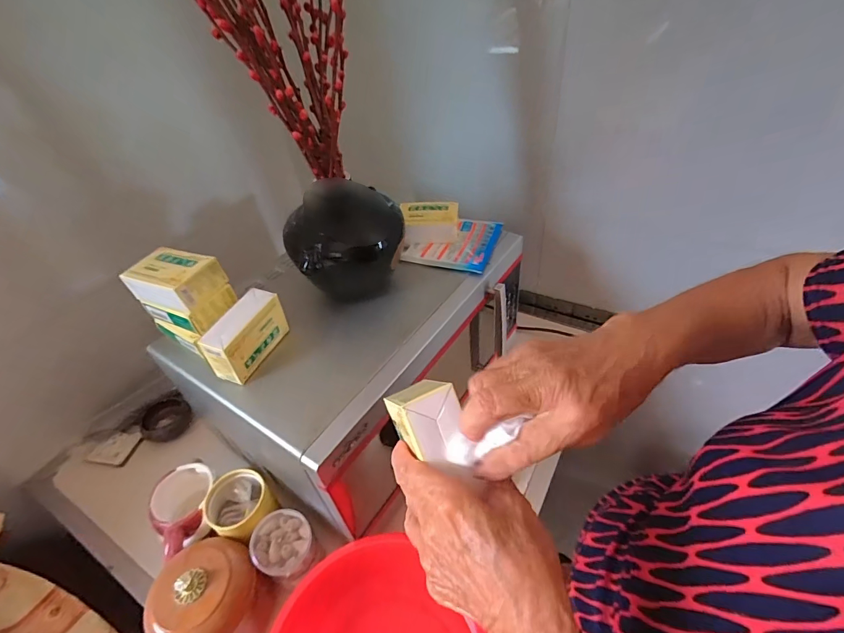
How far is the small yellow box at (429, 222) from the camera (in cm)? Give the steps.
Opposite edges: (404, 221), (459, 221)
Physical size ≈ 9.5 cm
Size in the image = 459 - 404 = 55 px
Focal length ≈ 410 px
Distance = focal length * physical size / size in the image = 410 * 9.5 / 55 = 70.8 cm
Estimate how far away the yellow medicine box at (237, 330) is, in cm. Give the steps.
Opposite edges: (280, 300), (213, 371)
Physical size ≈ 12.2 cm
Size in the image = sqrt((280 - 213)^2 + (371 - 300)^2) = 98 px
Distance = focal length * physical size / size in the image = 410 * 12.2 / 98 = 51.0 cm
